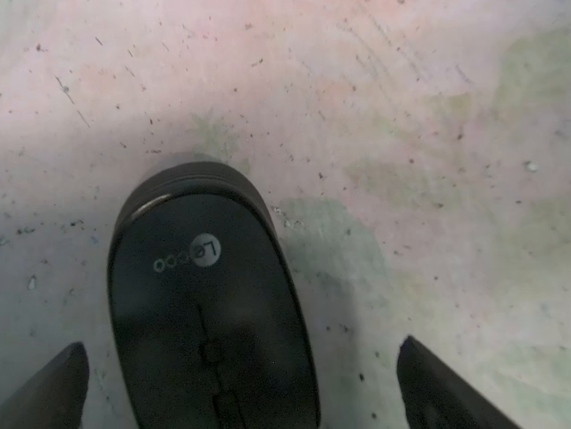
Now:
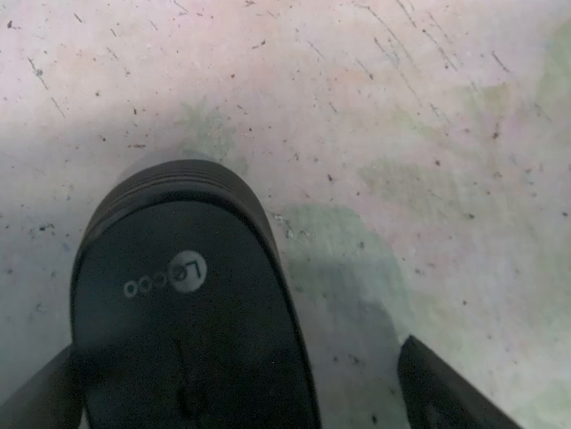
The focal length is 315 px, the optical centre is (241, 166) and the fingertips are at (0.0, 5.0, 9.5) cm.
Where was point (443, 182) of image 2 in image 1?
[416, 177]
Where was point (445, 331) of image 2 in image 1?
[420, 302]
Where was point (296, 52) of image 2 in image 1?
[289, 68]
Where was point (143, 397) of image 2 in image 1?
[170, 353]
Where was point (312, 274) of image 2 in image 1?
[307, 257]
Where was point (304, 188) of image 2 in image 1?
[298, 185]
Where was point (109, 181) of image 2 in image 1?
[130, 182]
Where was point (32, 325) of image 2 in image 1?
[67, 307]
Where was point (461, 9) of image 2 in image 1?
[429, 30]
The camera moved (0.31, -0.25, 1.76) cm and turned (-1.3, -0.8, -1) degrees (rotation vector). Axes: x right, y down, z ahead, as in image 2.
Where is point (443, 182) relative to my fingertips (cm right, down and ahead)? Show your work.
Same point in image 1: (416, 177)
Lens distortion: small
Corrected for the turn = (416, 177) rotated by (1.3, 0.8, 1) degrees = (422, 173)
Parallax in x = 422 − 443 = -21 px
Pixels from centre = 422 − 241 = 181 px
Depth = (focal length × move right − pixels from centre × move ahead) / parallax = (315 × 0.31 − 181 × 1.76) / (-21) = (97.65 − 318.56) / (-21) = -220.91 / (-21) = 10.5 cm
Right of the camera = (x − centre x) × depth / focal length = (443 − 241) × 10.5 / 315 = 6.7 cm
Down from the camera = (y − centre y) × depth / focal length = (182 − 166) × 10.5 / 315 = 0.5 cm
Offset = (right, down, depth) − fingertips = (6.7, 0.5, 10.5) − (0.0, 5.0, 9.5) = (6.7, -4.5, 1.0) cm
Between the fingers? no
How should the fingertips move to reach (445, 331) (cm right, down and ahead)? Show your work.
Same point in image 1: (420, 302)
Lens distortion: small
Corrected for the turn = (420, 302) rotated by (1.3, 0.8, 1) degrees = (422, 298)
Parallax in y = 298 − 331 = -33 px
Pixels from centre = 298 − 166 = 132 px
Depth = (focal length × move down − pixels from centre × move ahead) / parallax = (315 × (-0.25) − 132 × 1.76) / (-33) = (-78.75 − 232.32) / (-33) = -311.07 / (-33) = 9.4 cm
Right of the camera ≈ 6.1 cm
Down from the camera ≈ 4.6 cm
Offset = (right, down, depth) − fingertips = (6.1, 4.6, 9.4) − (0.0, 5.0, 9.5) = (6.1, -0.4, -0.1) cm
Between the fingers? no
